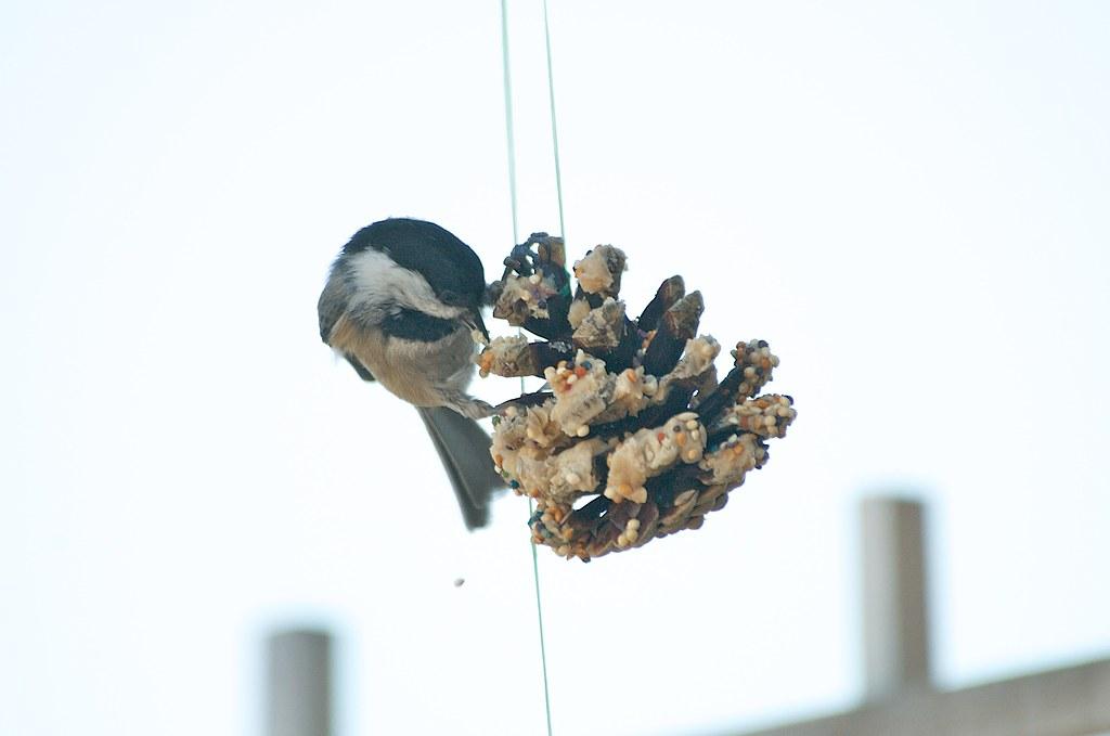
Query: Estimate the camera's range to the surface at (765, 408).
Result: 0.500m
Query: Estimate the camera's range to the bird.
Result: 0.618m
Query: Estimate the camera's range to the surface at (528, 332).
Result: 0.521m
